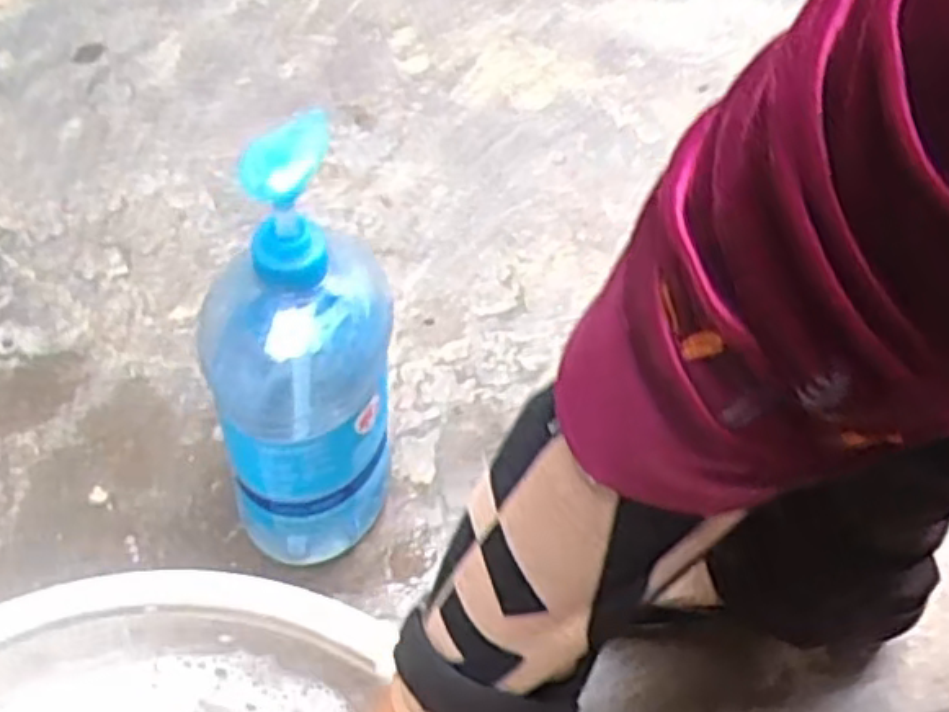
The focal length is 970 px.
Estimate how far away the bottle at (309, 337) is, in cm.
51.1
